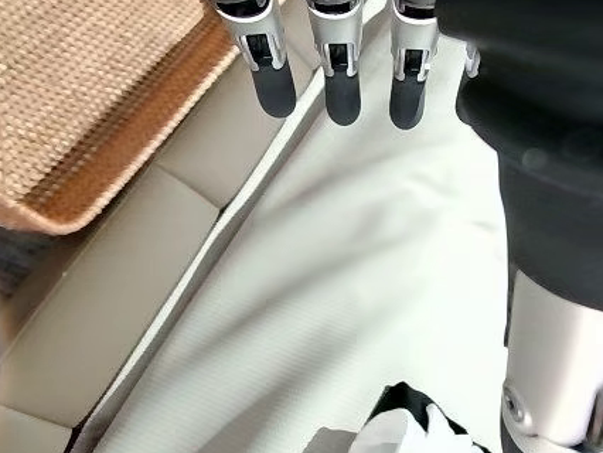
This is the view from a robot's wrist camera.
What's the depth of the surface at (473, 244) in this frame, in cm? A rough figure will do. Approximately 42 cm.
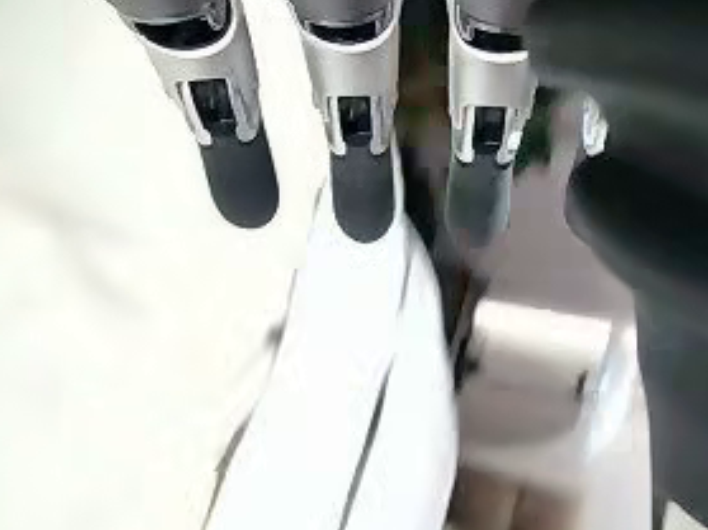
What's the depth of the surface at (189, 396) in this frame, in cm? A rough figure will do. Approximately 61 cm.
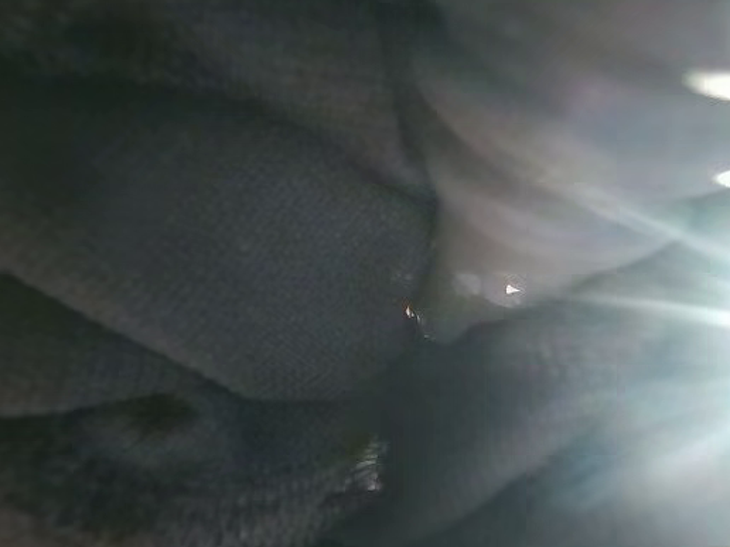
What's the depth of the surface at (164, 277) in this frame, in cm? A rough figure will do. Approximately 6 cm.
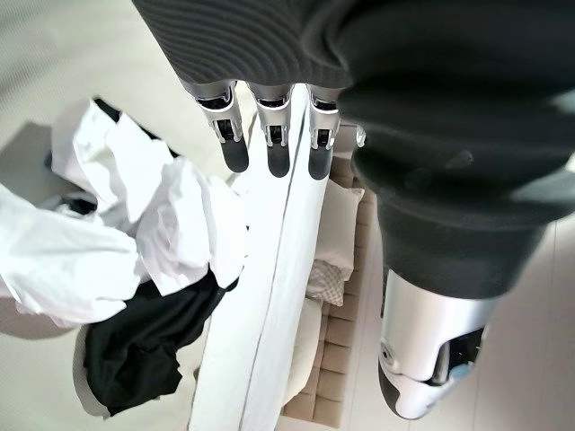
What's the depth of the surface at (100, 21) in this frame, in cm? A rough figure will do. Approximately 34 cm.
